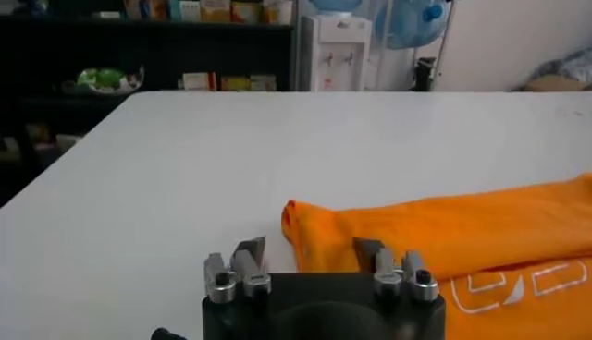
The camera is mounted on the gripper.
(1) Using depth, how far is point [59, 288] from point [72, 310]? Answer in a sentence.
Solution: Measured point to point, point [59, 288] and point [72, 310] are 2.5 cm apart.
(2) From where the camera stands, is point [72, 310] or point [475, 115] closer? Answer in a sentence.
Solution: Of point [475, 115] and point [72, 310], the one nearer the lens is point [72, 310].
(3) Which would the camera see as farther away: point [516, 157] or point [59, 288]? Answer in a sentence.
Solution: Between point [516, 157] and point [59, 288], the object deeper in the scene is point [516, 157].
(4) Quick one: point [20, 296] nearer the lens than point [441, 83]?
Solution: yep
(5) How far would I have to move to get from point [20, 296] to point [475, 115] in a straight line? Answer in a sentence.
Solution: Measured point to point, point [20, 296] and point [475, 115] are 65.4 cm apart.
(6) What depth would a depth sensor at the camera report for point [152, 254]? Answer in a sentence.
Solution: The distance from the camera to point [152, 254] is 24.2 cm.
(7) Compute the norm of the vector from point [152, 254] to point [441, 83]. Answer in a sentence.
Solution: Between point [152, 254] and point [441, 83], the distance is 227.7 cm.
